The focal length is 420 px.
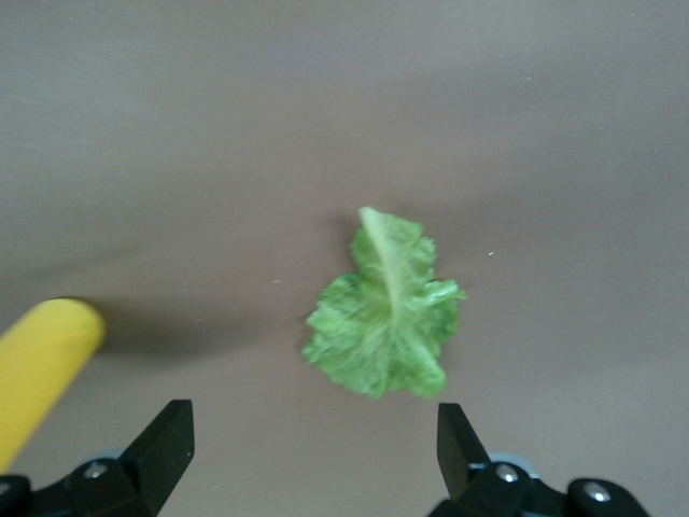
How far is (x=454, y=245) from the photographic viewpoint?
298 millimetres

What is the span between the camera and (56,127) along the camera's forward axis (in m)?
0.244

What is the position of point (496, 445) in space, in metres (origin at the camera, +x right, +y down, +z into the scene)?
(0.140, 0.174, 0.388)

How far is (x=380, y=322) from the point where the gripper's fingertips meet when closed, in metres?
0.136

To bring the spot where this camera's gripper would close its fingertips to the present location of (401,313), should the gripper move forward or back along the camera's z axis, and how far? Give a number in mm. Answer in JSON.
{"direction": "forward", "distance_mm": 125}

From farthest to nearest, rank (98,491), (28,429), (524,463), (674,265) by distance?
1. (524,463)
2. (674,265)
3. (28,429)
4. (98,491)

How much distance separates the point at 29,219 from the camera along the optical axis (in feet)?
0.866

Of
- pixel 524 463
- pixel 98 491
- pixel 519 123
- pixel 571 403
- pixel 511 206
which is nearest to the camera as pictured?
pixel 98 491

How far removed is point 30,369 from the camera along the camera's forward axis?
22.8 cm

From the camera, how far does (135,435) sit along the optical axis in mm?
344

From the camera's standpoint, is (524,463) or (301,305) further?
(524,463)

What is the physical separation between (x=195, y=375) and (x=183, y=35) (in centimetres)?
23.7

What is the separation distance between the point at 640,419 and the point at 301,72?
1.401ft

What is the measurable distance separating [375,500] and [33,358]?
321 millimetres

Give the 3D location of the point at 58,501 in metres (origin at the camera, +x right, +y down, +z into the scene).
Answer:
(-0.069, 0.057, 0.098)

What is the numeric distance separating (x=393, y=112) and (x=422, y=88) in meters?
0.022

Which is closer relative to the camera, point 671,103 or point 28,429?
point 28,429

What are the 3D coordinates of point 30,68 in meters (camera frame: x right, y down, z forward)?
(-0.177, -0.107, 0.231)

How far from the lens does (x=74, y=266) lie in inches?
11.01

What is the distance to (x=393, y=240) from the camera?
0.816 ft

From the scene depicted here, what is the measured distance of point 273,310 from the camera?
1.008 ft

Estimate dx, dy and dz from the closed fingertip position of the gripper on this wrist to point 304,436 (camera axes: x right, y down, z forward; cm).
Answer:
(-2.7, 9.4, 19.7)

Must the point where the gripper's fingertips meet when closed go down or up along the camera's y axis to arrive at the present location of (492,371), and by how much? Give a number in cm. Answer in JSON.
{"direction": "down", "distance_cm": 3.4}

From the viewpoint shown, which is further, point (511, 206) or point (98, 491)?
point (511, 206)

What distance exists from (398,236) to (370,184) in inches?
1.83

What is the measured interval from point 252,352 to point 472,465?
234 mm

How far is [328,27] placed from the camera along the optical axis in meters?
0.236
